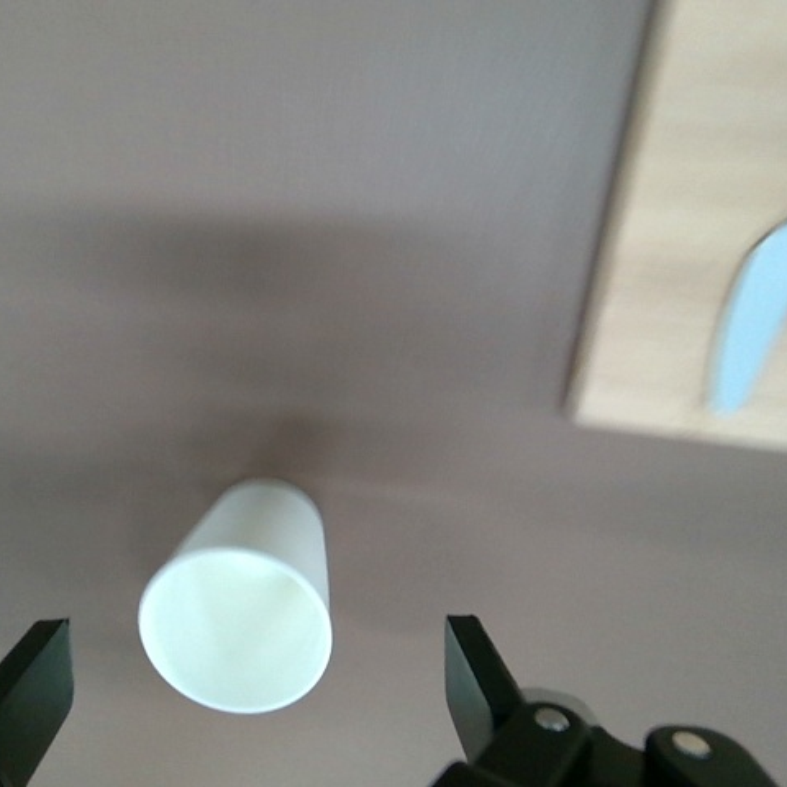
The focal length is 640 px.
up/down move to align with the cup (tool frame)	Down 2 inches.
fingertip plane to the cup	4 inches.
